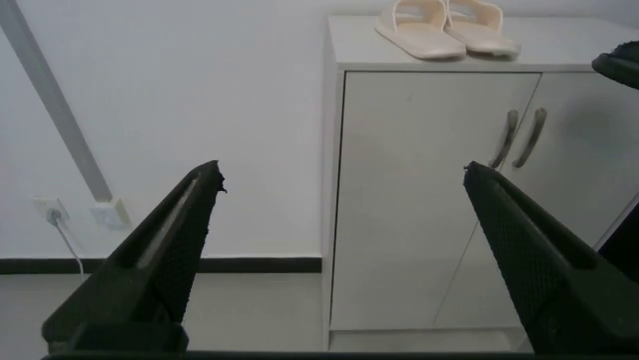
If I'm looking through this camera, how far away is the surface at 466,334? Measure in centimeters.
Approximately 74.1 centimeters
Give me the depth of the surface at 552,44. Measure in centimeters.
Approximately 38.9 centimeters
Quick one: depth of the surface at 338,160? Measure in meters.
Approximately 0.378 meters
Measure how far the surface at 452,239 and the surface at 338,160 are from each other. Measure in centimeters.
Approximately 22.8 centimeters
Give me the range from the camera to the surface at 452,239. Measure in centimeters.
Approximately 47.6 centimeters
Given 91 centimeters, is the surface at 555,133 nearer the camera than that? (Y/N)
Y
